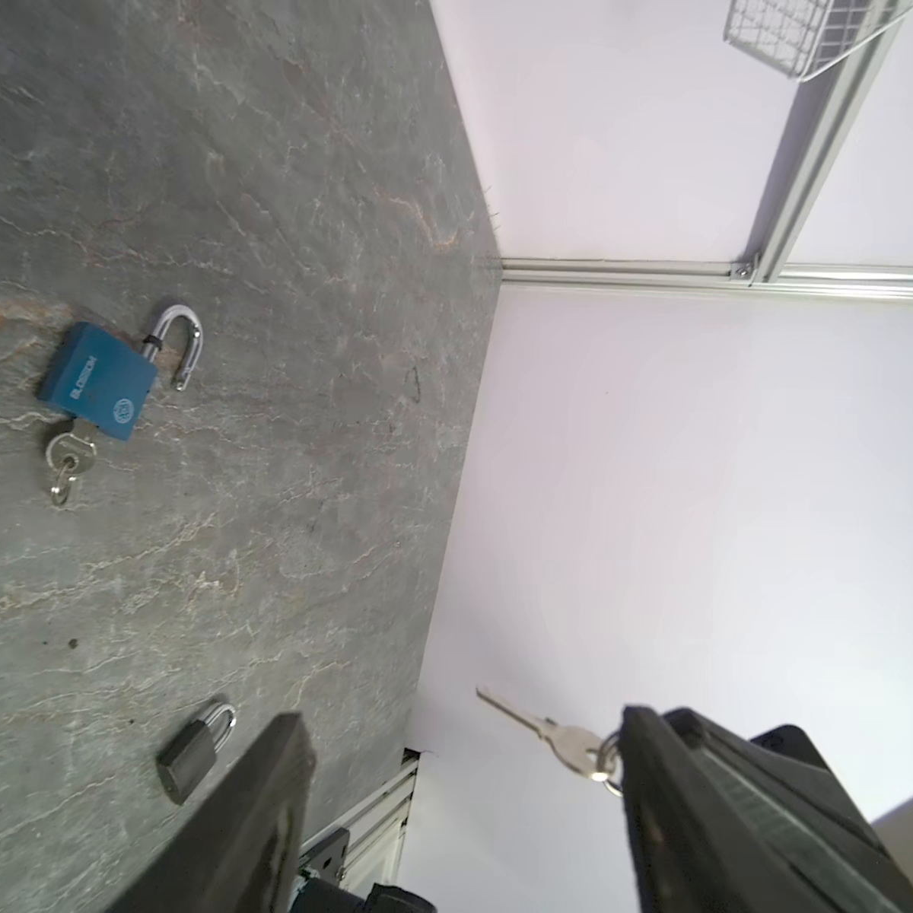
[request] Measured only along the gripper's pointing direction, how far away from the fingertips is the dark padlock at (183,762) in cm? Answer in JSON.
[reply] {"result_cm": 12.5}
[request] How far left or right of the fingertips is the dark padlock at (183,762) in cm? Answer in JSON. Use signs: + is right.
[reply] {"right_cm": -15.0}
